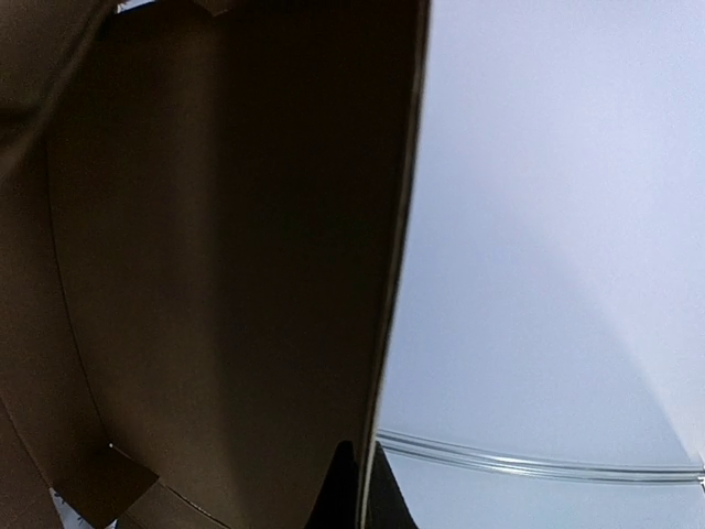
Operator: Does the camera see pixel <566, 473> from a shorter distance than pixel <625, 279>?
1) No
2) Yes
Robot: 1
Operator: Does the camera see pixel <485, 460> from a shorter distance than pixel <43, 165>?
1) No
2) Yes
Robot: 1
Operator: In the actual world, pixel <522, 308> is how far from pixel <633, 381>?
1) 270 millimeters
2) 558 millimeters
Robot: 1
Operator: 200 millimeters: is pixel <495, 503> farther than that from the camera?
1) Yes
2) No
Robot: 1
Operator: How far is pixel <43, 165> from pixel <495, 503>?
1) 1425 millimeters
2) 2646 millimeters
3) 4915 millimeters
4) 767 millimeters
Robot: 4
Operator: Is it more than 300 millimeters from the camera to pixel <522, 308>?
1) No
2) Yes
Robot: 2
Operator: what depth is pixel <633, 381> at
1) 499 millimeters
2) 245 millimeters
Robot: 1
